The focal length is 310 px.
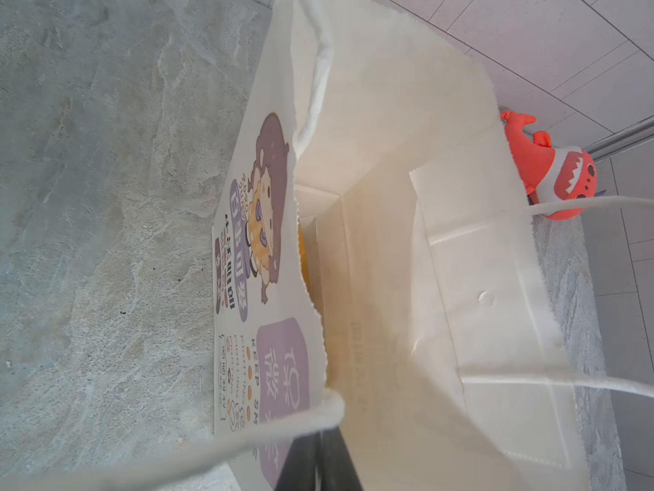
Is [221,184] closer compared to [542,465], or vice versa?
[542,465]

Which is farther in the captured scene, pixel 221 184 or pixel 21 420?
pixel 221 184

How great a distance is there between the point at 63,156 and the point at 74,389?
0.21 metres

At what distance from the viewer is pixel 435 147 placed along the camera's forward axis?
0.22 metres

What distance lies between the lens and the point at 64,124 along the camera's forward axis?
307 millimetres

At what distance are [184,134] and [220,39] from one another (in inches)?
5.74

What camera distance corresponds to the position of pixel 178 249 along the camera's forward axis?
0.33 m

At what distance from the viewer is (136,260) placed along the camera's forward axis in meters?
0.31

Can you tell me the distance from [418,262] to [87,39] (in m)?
0.41

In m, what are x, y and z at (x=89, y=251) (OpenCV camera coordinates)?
(-0.229, 0.006, 0.291)

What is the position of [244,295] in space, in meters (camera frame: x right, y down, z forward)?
(-0.047, 0.027, 0.173)

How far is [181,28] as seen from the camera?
39.1cm

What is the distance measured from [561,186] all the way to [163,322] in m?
0.71

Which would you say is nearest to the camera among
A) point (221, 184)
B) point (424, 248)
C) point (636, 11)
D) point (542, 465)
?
point (542, 465)

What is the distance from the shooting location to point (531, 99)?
672mm

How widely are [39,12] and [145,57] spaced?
9.8cm

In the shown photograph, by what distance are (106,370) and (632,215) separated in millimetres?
1008

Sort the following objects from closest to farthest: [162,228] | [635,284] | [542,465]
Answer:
[542,465] < [162,228] < [635,284]

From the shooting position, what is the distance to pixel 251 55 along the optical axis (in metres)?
0.43

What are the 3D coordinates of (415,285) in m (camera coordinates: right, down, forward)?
(0.066, 0.028, 0.234)

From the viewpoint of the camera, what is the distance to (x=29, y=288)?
0.866 ft

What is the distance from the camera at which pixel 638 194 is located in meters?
0.72

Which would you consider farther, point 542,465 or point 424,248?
point 424,248
